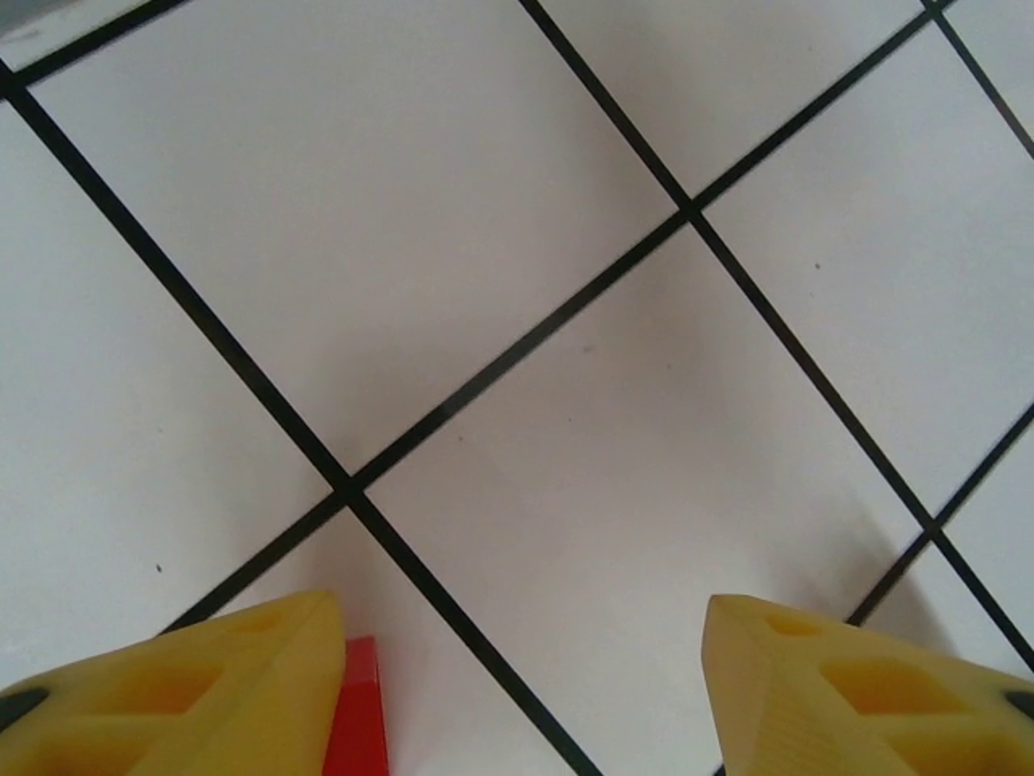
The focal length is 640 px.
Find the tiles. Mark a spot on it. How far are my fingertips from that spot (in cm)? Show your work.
Where the fingertips would meet: pixel (523, 624), depth ≈ 9.4 cm
Tiles: pixel (647, 453), depth ≈ 14.2 cm
Forward = object depth − fingertip depth = 14.2 − 9.4 = 4.8 cm
Right of the fingertips ≈ 2.8 cm
Down from the fingertips ≈ -2.0 cm
Distance = √(forward² + right² + down²) = √(4.8² + 2.8² + (-2.0)²) = 5.9 cm
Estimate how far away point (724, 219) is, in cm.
15.3
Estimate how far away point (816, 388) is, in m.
0.154
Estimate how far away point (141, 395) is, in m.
0.120
